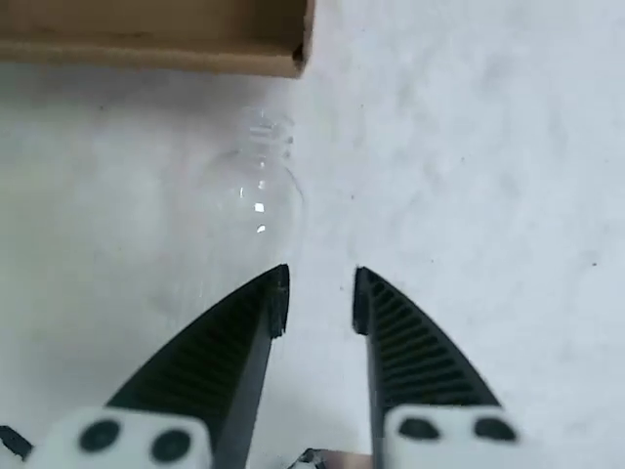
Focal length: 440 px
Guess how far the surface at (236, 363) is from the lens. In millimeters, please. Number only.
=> 97
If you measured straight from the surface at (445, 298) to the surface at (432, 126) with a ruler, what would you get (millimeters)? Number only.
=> 76
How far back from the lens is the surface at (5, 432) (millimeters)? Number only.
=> 243
